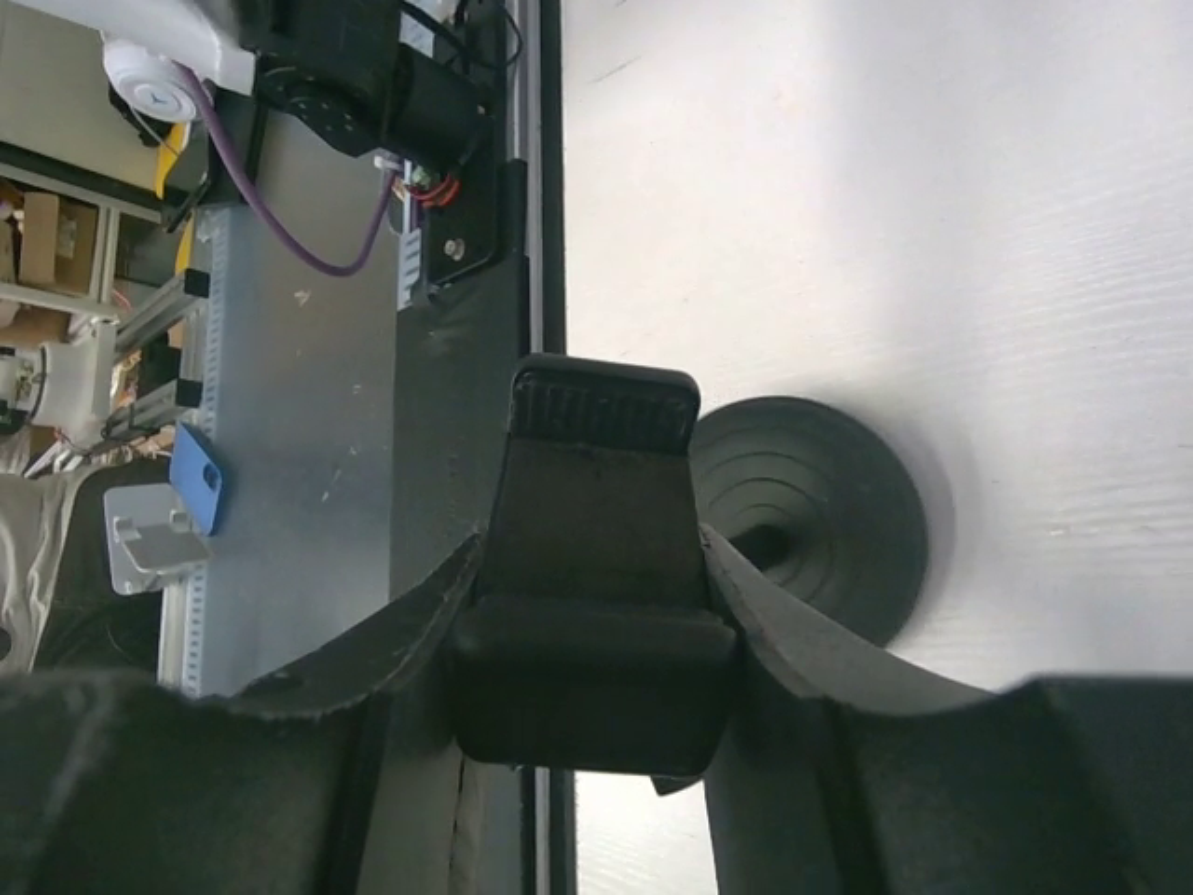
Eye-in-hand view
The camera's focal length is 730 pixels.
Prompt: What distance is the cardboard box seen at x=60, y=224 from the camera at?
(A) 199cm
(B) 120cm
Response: A

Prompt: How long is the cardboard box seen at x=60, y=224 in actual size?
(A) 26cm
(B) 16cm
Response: A

